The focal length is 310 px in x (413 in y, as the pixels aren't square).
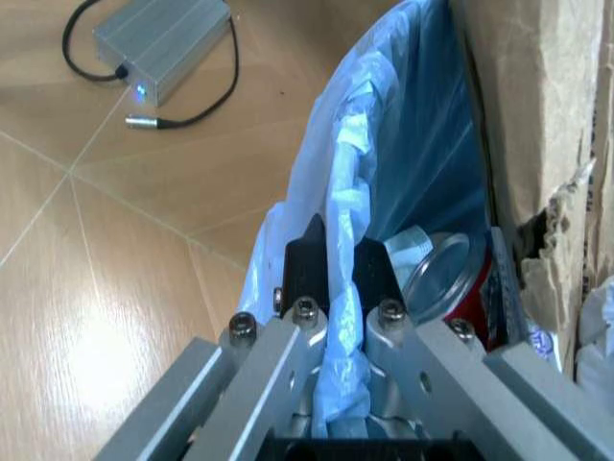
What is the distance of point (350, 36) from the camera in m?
0.90

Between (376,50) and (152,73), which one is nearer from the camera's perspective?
(376,50)

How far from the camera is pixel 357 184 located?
113mm

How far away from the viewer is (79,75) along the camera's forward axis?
55.4cm

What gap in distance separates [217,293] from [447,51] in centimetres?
44.2

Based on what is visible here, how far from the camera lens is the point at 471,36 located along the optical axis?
0.13 m

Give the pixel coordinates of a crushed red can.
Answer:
(460,282)

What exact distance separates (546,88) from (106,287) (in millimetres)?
523

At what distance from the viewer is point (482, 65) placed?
0.415 feet

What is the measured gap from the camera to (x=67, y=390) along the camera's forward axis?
1.317 feet

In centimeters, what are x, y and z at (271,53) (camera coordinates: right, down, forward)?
(-8.4, -32.8, 75.7)

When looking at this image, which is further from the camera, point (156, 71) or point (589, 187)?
point (156, 71)

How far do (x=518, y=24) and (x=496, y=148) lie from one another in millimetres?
35

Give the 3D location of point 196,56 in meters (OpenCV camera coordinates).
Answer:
(-0.227, -0.275, 0.643)

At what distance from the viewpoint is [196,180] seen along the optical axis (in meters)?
0.57

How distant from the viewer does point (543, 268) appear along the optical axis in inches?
4.63

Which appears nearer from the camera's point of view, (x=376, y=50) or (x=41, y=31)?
(x=376, y=50)

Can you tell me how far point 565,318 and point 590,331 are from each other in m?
0.01
